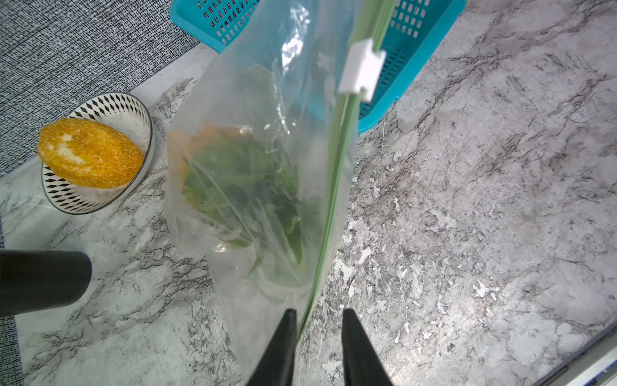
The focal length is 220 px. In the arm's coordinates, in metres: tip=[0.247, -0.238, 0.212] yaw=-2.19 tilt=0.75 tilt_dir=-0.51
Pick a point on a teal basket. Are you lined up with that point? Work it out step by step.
Teal basket: at (213, 20)
Going straight down, the gripper lands at: (331, 280)
Gap right in the picture ≈ -0.176 m
Gap up in the picture ≈ 0.372 m
Picture right, in the arm's axes = (cos(yaw), sin(yaw)) = (cos(-2.19), sin(-2.19)) = (-0.580, -0.814)
Picture up, in the arm's axes = (-sin(yaw), cos(yaw)) = (0.814, -0.580)
Move = gap right · picture right + gap up · picture up = -0.176 · (-0.580, -0.814) + 0.372 · (0.814, -0.580) = (0.405, -0.072) m
Target = tip + move = (0.247, -0.238) + (0.405, -0.072) = (0.652, -0.310) m
Length of the move = √(0.405² + (-0.072)²) = 0.411 m
Lined up (within 0.02 m)? 0.411 ≥ 0.02, so no
